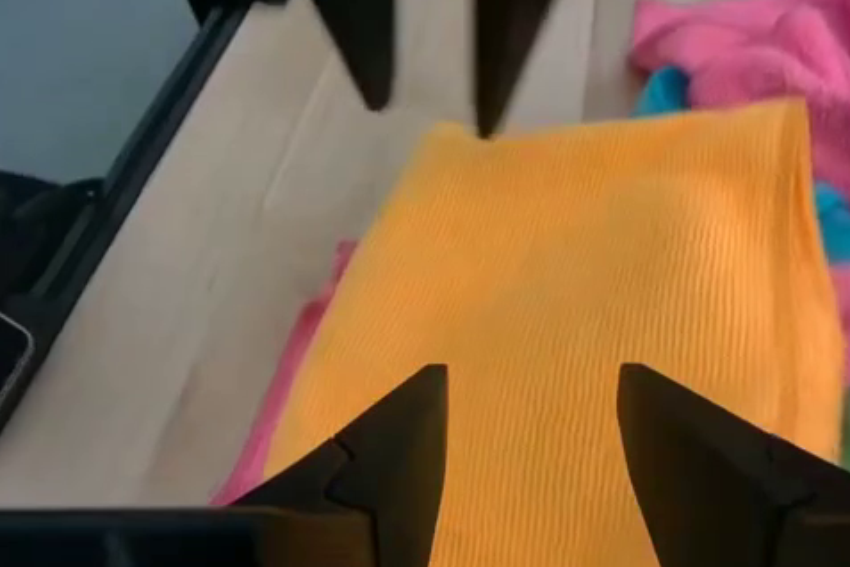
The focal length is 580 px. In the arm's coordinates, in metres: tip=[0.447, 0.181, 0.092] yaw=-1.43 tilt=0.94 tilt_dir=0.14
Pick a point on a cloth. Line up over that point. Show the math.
Cloth: pixel (599, 302)
Going straight down, the gripper lands at: (524, 470)
Error right in the picture ≈ 0.024 m
Error up in the picture ≈ 0.048 m
Picture right, in the arm's axes = (cos(yaw), sin(yaw)) = (cos(-1.43), sin(-1.43)) = (0.140, -0.990)
Picture up, in the arm's axes = (-sin(yaw), cos(yaw)) = (0.990, 0.140)
Move = error right × picture right + error up × picture up = 0.024 × (0.140, -0.990) + 0.048 × (0.990, 0.140) = (0.051, -0.017) m
Goal = tip + move = (0.447, 0.181) + (0.051, -0.017) = (0.498, 0.164) m
Distance to move = √(0.051² + (-0.017)²) = 0.054 m
Lined up before moving (within 0.02 m)? 0.054 ≥ 0.02, so no
